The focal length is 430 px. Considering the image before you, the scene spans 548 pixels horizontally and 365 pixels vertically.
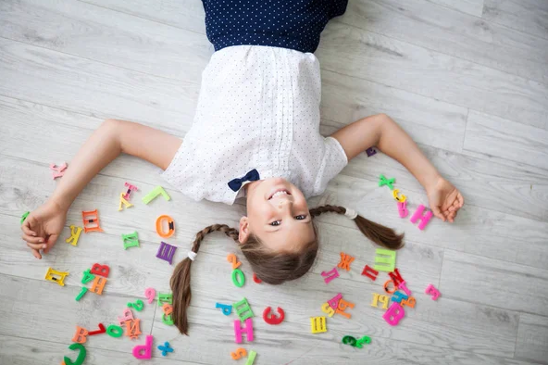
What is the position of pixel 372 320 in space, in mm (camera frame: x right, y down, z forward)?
(300, 418, 1306)

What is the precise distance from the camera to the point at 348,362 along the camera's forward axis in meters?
1.28

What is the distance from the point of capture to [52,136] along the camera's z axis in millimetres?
1191

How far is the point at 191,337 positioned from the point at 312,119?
0.69 metres

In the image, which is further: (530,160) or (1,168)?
(530,160)

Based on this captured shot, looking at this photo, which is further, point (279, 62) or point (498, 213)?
point (498, 213)

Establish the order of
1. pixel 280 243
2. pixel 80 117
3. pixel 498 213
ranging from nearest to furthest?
1. pixel 280 243
2. pixel 80 117
3. pixel 498 213

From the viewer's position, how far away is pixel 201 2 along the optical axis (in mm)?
1303

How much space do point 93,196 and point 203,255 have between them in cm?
35

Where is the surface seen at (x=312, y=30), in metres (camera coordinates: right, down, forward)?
(0.11, -0.43, 1.21)

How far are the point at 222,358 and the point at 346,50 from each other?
1.01 meters

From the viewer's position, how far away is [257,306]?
49.0 inches

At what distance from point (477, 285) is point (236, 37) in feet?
3.53

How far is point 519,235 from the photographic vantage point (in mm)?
1447

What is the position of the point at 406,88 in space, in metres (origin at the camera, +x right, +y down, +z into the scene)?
(0.44, -0.31, 1.42)

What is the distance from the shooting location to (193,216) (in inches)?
48.9

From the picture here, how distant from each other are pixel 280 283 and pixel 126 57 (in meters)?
0.78

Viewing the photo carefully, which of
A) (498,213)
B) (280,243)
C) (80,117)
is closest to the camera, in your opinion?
(280,243)

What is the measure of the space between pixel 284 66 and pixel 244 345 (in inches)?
31.0

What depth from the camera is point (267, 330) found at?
124 cm

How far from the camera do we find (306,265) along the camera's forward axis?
1.11 m

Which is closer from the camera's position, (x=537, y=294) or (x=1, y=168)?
(x=1, y=168)

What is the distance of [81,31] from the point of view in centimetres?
123
